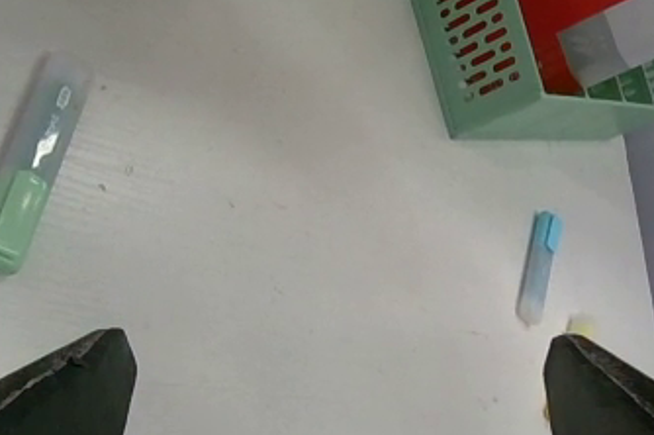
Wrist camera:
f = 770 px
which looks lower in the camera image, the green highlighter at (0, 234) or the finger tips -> the finger tips
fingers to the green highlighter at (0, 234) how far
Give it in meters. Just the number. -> 0.235
